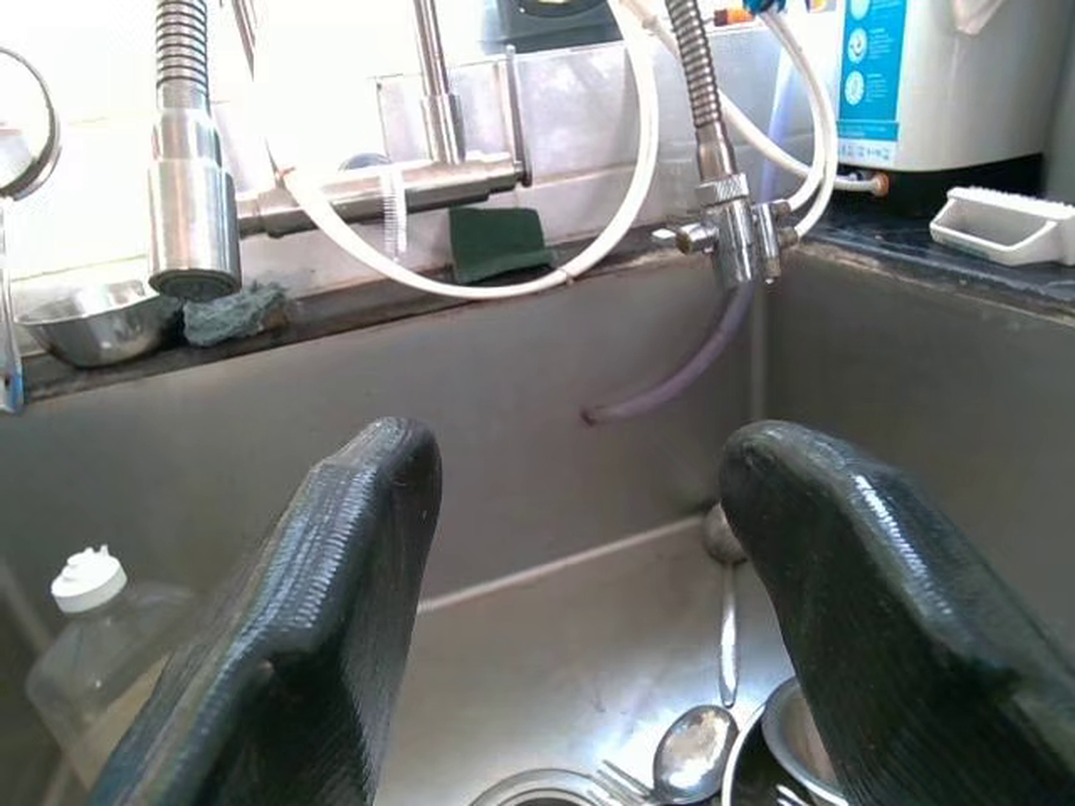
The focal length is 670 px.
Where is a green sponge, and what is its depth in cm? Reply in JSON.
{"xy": [494, 242], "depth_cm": 44.6}
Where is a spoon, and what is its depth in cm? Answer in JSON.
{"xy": [692, 754], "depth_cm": 34.9}
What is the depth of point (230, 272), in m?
0.185
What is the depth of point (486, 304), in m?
0.414
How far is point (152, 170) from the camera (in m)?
0.183
